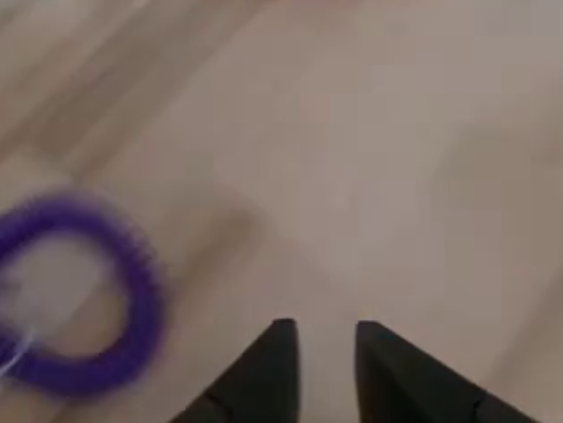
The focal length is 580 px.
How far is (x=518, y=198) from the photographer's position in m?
0.17

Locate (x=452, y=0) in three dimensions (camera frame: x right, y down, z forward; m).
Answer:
(0.053, -0.065, 0.186)

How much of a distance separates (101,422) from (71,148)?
0.07m

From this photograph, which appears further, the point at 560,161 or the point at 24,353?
the point at 560,161

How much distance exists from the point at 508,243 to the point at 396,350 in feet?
0.29

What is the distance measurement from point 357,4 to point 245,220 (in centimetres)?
7.7

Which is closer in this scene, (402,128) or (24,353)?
(24,353)

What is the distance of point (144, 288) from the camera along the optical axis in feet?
0.48

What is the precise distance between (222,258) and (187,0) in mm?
78

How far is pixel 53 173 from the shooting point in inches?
6.04

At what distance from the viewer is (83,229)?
5.85 inches

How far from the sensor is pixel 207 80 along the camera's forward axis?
167 millimetres

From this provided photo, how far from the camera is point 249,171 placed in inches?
6.31

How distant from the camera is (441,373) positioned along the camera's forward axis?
8.0 cm

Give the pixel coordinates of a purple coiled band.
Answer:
(51,292)

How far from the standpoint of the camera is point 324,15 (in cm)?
17.9

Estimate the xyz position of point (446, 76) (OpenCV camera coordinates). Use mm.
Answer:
(49, -40, 177)
